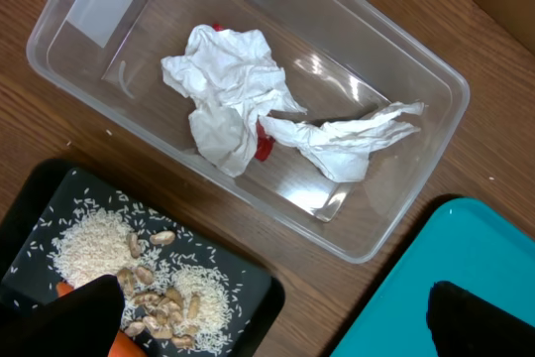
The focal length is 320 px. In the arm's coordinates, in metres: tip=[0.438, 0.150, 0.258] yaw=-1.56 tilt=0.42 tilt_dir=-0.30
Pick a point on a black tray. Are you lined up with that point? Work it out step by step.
Black tray: pixel (10, 298)
Where the gripper would land: (244, 199)
Offset right in the picture ≈ -0.241 m
Offset up in the picture ≈ -0.106 m
Picture right, in the arm's axes = (cos(yaw), sin(yaw)) = (cos(-1.56), sin(-1.56)) = (0.011, -1.000)
Picture up, in the arm's axes = (-sin(yaw), cos(yaw)) = (1.000, 0.011)
Move = offset right * picture right + offset up * picture up = -0.241 * (0.011, -1.000) + (-0.106) * (1.000, 0.011) = (-0.109, 0.240) m
Goal = tip + move = (0.438, 0.150) + (-0.109, 0.240) = (0.329, 0.390) m
Distance to move = sqrt((-0.109)^2 + 0.240^2) = 0.264 m
Lined up (within 0.02 m)? 0.264 >= 0.02, so no
